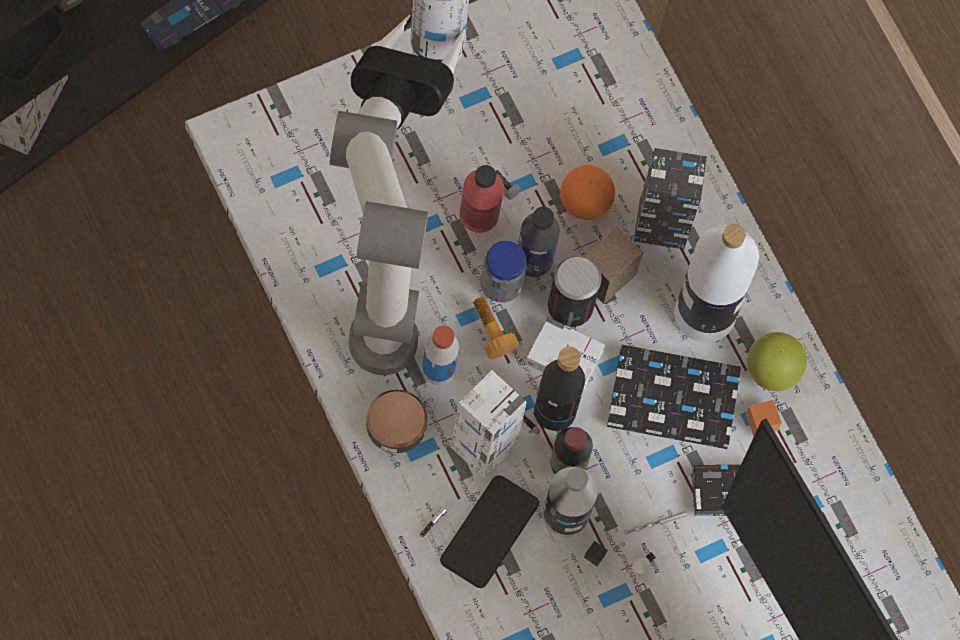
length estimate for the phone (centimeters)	15
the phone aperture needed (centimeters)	7
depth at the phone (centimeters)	442
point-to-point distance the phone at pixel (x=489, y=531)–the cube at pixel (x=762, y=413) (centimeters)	42
